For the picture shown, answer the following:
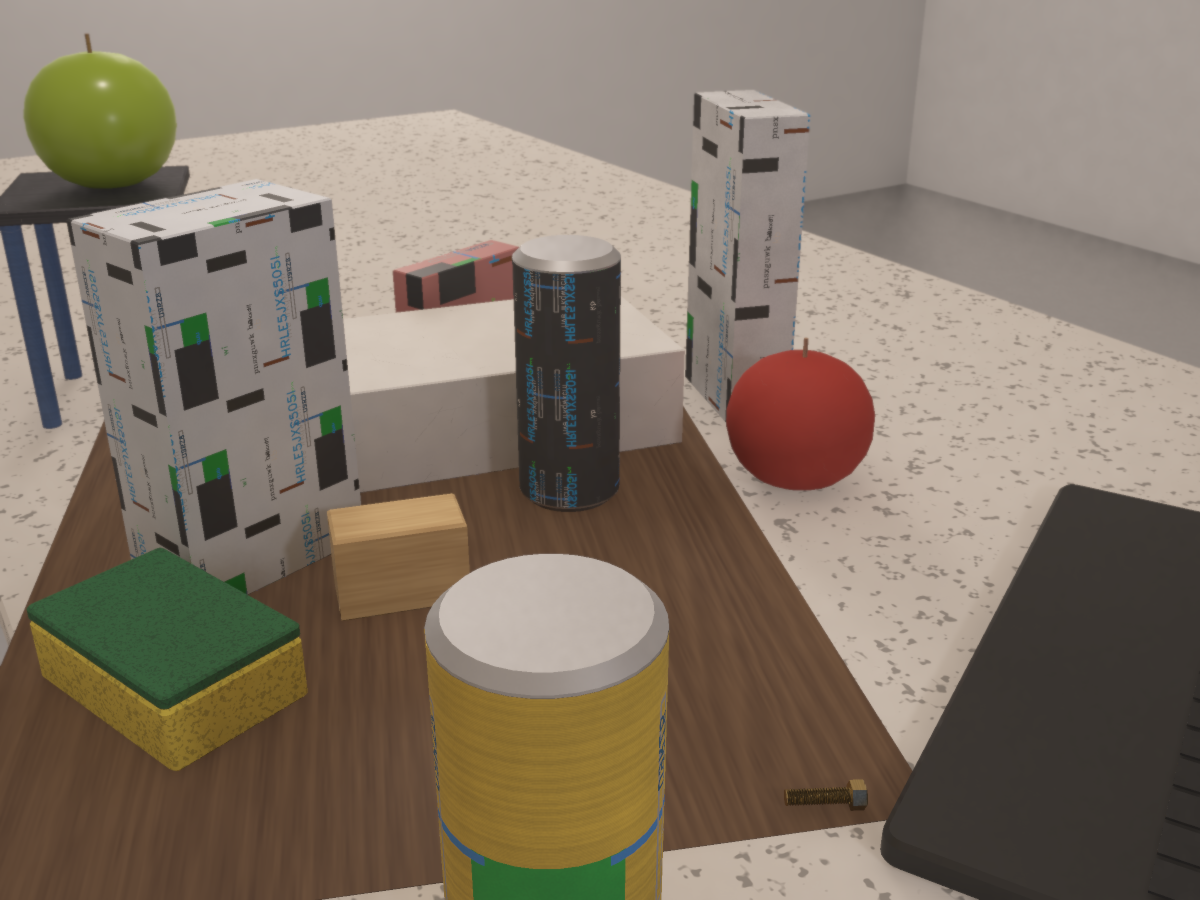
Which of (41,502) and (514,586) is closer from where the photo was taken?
(514,586)

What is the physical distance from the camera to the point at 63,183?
2.383 feet

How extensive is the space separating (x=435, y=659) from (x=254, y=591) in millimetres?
274

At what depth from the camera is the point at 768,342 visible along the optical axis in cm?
71.3

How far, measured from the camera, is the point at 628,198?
1.224 metres

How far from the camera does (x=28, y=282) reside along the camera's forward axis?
2.269 ft

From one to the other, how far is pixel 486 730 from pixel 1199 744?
0.937ft

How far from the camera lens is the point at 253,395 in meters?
0.533

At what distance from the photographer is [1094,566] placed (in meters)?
0.564

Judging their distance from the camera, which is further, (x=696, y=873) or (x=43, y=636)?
(x=43, y=636)

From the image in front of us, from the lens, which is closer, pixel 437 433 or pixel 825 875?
pixel 825 875

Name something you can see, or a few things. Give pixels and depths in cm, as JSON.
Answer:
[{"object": "block", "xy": [396, 554], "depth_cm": 53.6}]

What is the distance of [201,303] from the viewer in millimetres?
501

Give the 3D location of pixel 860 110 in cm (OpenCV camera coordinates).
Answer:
(85.6, -111.6, 403.8)

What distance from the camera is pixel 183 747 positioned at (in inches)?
17.75

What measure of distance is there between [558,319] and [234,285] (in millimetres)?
152

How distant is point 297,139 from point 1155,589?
47.27 inches

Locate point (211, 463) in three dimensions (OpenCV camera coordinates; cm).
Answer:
(-16.7, 0.6, 52.7)
